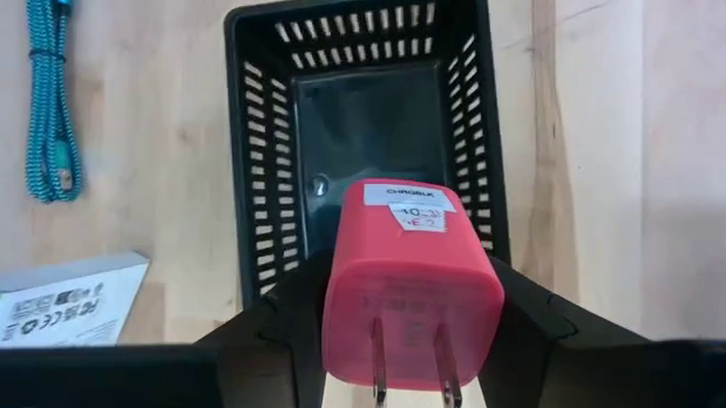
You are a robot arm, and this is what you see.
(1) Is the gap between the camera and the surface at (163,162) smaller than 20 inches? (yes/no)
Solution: yes
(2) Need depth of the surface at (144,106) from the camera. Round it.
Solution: The estimated depth of the surface at (144,106) from the camera is 9 inches.
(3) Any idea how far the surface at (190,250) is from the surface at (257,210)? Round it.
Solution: A string stretched from the surface at (190,250) to the surface at (257,210) would measure 3 inches.
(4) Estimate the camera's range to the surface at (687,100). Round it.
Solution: In this image, the depth of the surface at (687,100) is roughly 8 inches.
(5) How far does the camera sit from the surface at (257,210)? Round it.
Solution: From where the picture was taken, the surface at (257,210) is about 7 inches away.
